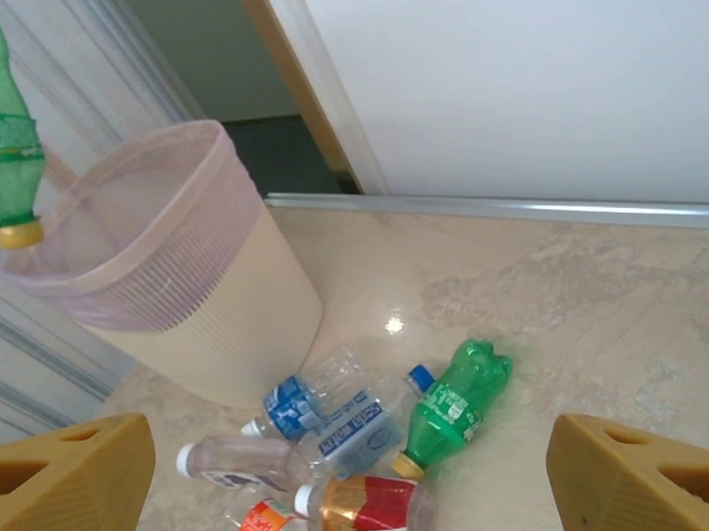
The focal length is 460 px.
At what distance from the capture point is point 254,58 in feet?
9.30

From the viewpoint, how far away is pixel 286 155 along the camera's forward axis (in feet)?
9.51

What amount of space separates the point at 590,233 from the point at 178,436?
615 millimetres

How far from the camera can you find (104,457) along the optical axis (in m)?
0.08

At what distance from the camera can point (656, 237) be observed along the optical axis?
1.796 feet

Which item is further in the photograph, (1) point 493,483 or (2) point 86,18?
(2) point 86,18

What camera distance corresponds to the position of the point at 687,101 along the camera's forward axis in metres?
0.53

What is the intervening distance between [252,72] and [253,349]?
110.87 inches

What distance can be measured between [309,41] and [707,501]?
0.76 m

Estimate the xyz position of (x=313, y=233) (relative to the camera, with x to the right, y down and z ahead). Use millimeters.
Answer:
(-74, -58, 831)

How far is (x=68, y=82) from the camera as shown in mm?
713

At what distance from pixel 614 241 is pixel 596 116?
0.534ft

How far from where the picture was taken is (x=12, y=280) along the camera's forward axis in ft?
1.48

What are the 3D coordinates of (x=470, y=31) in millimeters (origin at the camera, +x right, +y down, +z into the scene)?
(147, -297, 587)

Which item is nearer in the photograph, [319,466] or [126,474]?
[126,474]

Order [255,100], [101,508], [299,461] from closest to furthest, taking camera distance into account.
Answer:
[101,508]
[299,461]
[255,100]

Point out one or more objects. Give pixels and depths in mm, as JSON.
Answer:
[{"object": "bin", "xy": [198, 308], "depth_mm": 472}]

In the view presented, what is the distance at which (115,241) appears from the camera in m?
0.62
